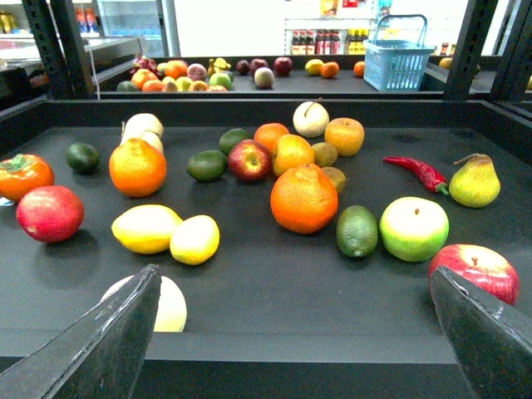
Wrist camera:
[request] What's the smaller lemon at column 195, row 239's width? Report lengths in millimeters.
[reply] Approx. 67 millimeters
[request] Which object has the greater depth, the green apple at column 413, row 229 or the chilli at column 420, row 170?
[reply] The chilli
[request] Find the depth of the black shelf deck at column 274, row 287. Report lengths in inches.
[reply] Approx. 16 inches
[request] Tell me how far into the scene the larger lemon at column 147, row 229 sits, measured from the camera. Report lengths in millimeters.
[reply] Approx. 441 millimeters
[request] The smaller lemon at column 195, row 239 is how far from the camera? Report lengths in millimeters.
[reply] Approx. 433 millimeters
